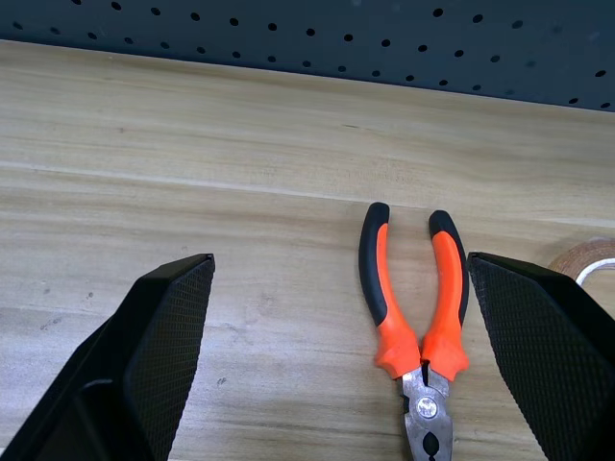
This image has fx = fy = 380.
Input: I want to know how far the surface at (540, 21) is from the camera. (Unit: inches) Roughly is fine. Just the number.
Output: 10
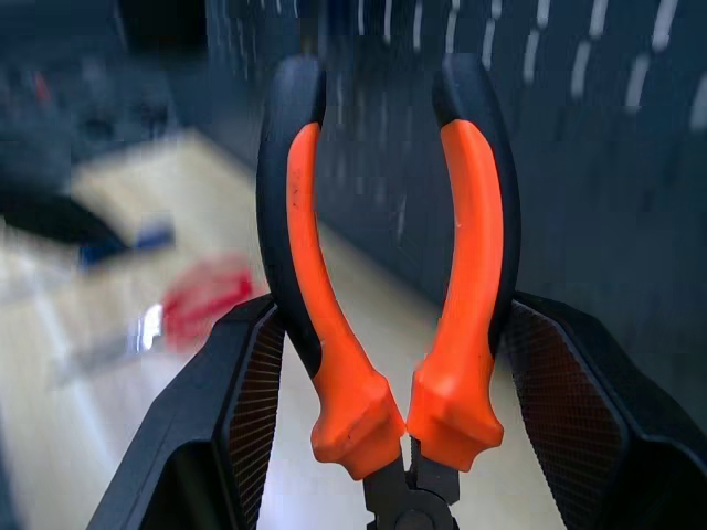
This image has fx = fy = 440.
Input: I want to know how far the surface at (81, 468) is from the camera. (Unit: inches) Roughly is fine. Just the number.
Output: 11
